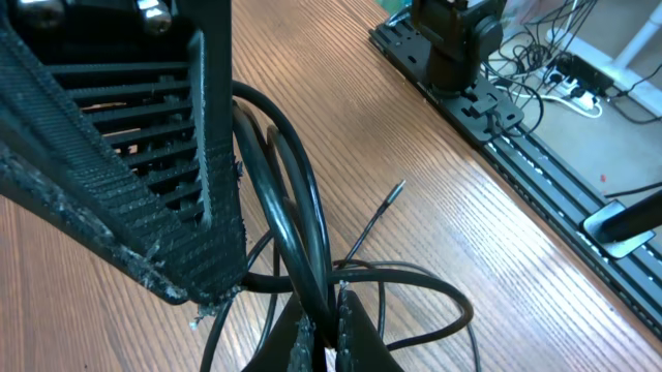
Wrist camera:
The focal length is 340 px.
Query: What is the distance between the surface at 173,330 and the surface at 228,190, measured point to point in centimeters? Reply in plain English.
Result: Estimated: 36.5 centimeters.
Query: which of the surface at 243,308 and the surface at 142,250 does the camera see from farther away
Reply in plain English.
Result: That would be the surface at 243,308.
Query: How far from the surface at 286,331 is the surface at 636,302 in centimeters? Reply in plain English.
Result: Looks like 39.0 centimeters.
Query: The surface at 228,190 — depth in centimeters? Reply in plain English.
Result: Estimated at 8.2 centimeters.
